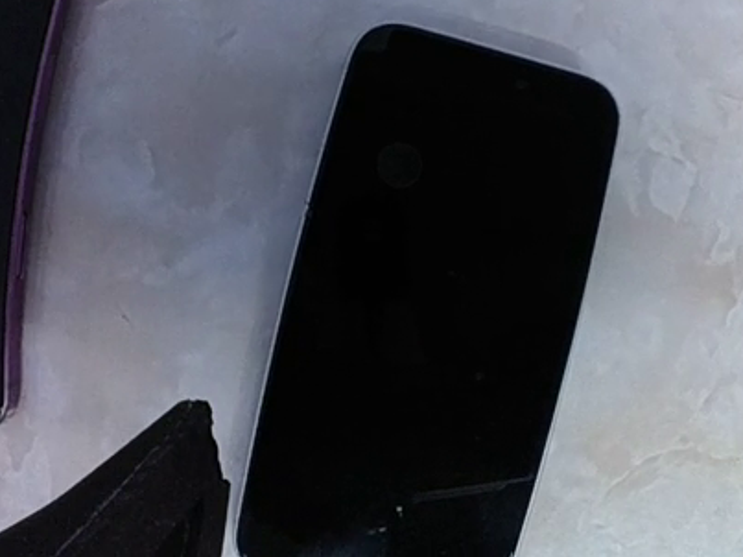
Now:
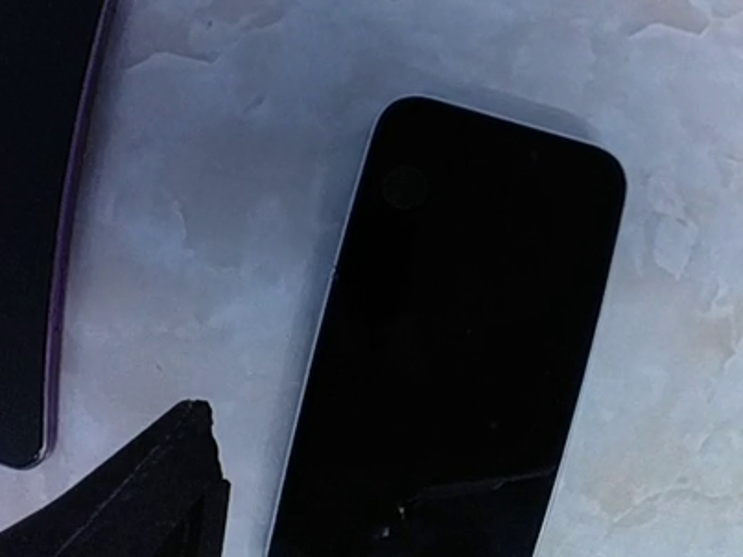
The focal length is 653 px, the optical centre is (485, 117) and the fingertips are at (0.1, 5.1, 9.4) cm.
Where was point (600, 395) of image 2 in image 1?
[595, 347]
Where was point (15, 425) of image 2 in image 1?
out of view
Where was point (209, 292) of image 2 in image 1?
[177, 234]
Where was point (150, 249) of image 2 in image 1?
[117, 191]
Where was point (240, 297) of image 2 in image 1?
[210, 239]
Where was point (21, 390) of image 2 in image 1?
out of view
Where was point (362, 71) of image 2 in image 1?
[339, 1]
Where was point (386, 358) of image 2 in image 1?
[362, 303]
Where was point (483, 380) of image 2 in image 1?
[468, 328]
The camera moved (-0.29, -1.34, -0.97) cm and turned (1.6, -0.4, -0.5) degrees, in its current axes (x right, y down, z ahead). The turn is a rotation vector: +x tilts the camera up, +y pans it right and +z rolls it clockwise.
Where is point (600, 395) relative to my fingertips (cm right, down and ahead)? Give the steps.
In image 1: (595, 347)
Lens distortion: too large to triangulate
Estimated depth ≈ 17.1 cm
Right of the camera ≈ 3.3 cm
Down from the camera ≈ 7.9 cm
Offset = (right, down, depth) - fingertips = (3.3, 7.9, 17.1) - (0.1, 5.1, 9.4) = (3.2, 2.8, 7.7) cm
Between the fingers? no
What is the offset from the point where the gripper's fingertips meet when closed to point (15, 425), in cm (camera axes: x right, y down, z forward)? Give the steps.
In image 1: out of view, so can't triangulate
Estimated depth ≈ 12.9 cm
Right of the camera ≈ -12.6 cm
Down from the camera ≈ 8.2 cm
Offset = (right, down, depth) - fingertips = (-12.6, 8.2, 12.9) - (0.1, 5.1, 9.4) = (-12.7, 3.1, 3.5) cm
Between the fingers? no
